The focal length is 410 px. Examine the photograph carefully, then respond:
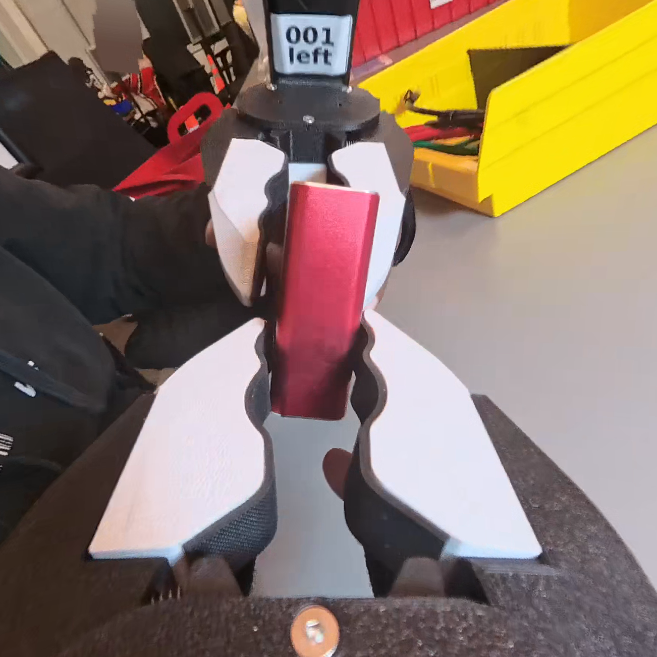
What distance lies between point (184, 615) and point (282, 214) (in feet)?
0.516

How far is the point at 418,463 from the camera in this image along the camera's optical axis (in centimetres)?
7.6

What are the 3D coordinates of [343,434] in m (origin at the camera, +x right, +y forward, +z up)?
(0.009, 0.247, -0.066)

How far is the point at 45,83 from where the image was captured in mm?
992

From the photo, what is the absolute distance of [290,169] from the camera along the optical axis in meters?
0.211

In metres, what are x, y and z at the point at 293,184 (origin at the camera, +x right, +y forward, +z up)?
(-0.009, 0.104, 0.036)

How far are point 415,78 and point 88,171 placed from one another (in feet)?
2.680

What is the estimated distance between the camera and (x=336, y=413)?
0.120 m

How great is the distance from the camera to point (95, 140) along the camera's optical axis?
3.335ft

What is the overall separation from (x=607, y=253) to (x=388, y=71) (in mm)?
303

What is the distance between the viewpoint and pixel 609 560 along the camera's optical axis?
0.061 m

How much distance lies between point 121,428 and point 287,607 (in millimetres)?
52

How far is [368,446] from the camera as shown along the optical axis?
0.079m

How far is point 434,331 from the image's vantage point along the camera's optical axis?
11.26 inches

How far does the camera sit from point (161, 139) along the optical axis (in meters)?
3.641

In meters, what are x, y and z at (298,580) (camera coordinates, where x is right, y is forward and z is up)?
(-0.015, 0.192, -0.124)
